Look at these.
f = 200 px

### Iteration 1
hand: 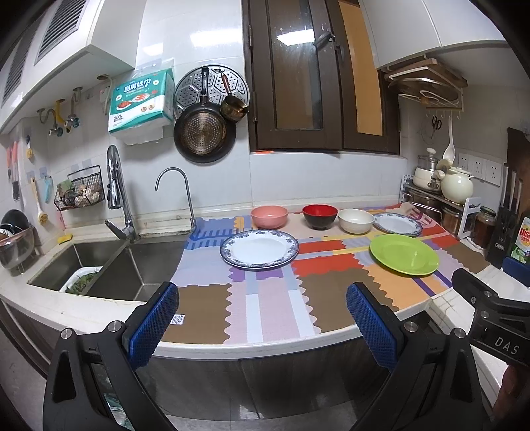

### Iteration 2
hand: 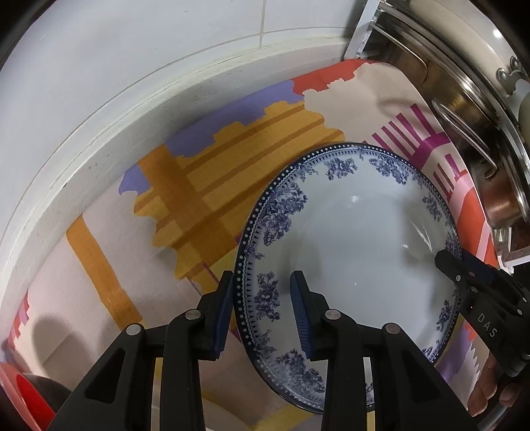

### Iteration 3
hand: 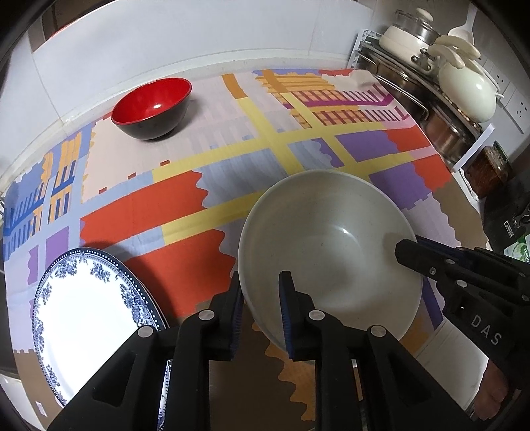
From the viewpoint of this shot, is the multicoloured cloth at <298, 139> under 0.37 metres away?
yes

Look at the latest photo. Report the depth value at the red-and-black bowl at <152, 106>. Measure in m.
0.239 metres

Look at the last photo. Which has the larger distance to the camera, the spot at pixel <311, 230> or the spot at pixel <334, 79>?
the spot at pixel <334, 79>

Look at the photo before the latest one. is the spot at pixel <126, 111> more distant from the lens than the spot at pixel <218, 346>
yes

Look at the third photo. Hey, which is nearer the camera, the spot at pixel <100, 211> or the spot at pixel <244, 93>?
the spot at pixel <100, 211>

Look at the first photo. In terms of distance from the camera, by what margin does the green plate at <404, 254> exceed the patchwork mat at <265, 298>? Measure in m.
0.089 metres

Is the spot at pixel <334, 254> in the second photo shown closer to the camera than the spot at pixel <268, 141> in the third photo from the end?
yes

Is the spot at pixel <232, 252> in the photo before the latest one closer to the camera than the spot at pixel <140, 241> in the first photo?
yes

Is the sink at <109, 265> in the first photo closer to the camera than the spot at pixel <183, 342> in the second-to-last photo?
no

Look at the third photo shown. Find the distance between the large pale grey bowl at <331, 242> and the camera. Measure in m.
0.156 metres

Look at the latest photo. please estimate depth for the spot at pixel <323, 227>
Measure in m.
0.155 metres

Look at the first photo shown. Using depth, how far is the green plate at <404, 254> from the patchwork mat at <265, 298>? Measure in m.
0.409 metres

